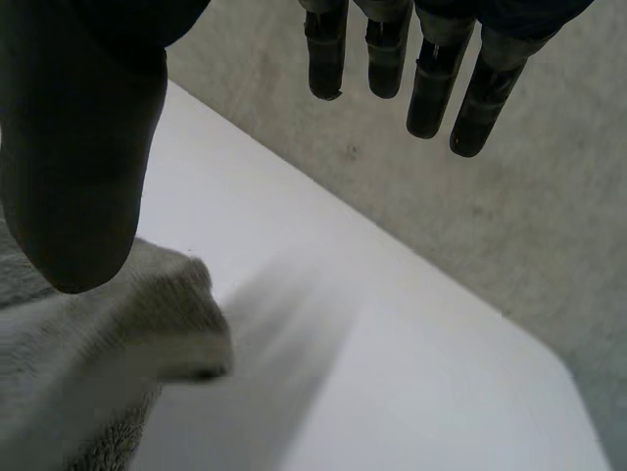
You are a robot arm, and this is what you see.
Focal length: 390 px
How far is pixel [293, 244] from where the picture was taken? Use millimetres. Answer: ~436 mm
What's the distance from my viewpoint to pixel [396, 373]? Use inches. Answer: ~13.1 in
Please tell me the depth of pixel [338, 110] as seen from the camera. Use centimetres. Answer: ~57.8 cm
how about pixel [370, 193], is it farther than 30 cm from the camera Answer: yes
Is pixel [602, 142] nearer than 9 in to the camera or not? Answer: no
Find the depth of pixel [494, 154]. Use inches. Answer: ~20.6 in
